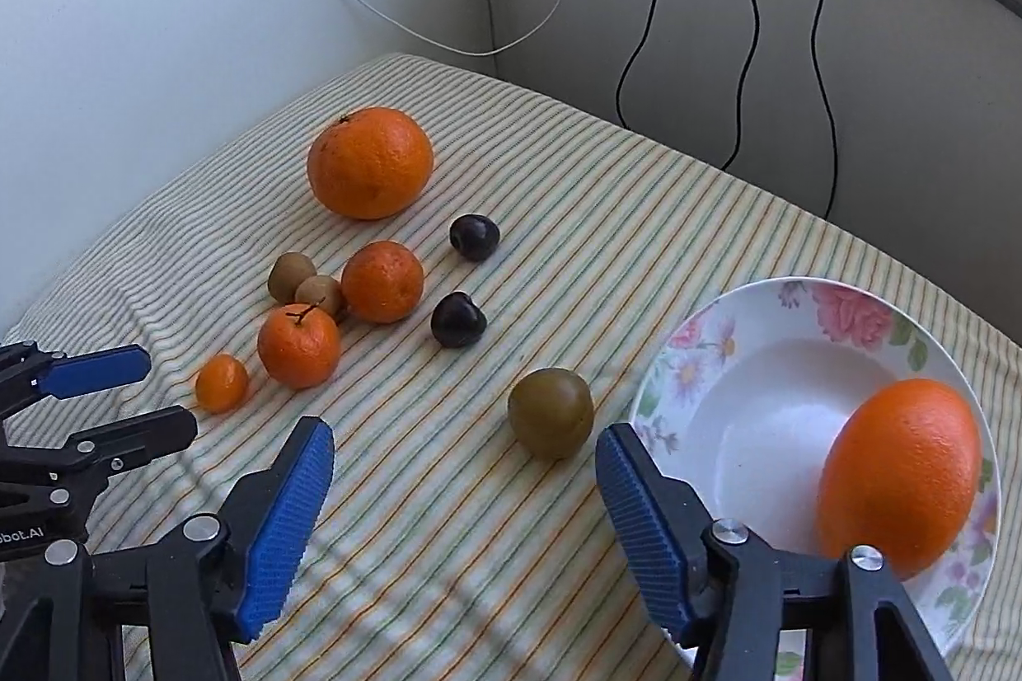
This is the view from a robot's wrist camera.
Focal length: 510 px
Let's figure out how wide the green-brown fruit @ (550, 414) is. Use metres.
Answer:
0.031
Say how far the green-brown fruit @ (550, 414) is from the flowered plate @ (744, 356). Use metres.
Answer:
0.084
